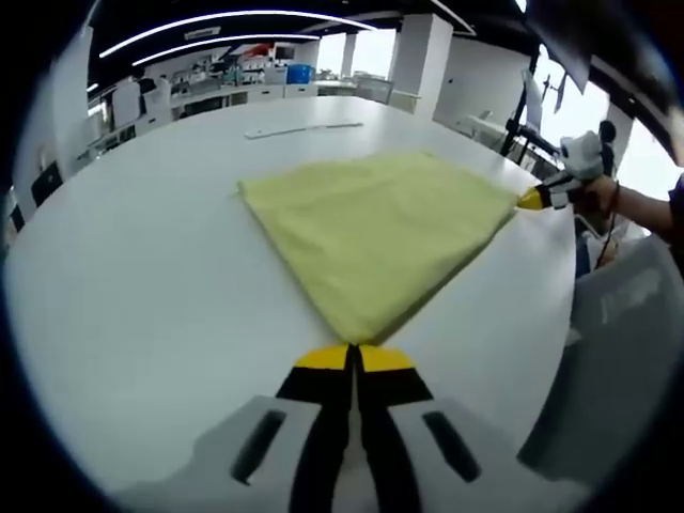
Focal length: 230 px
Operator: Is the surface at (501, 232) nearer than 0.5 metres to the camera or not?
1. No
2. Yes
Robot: 2
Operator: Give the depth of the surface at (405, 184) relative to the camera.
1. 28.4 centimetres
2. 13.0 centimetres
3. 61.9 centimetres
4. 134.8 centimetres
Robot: 1
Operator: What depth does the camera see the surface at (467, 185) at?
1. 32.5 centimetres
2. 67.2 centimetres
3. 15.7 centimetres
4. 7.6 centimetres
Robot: 1
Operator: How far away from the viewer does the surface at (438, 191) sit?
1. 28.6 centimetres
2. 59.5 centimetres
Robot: 1
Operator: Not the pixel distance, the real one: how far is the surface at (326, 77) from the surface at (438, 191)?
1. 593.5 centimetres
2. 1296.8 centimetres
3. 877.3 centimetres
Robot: 1
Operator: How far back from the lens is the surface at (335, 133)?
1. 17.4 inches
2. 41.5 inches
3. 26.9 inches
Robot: 1
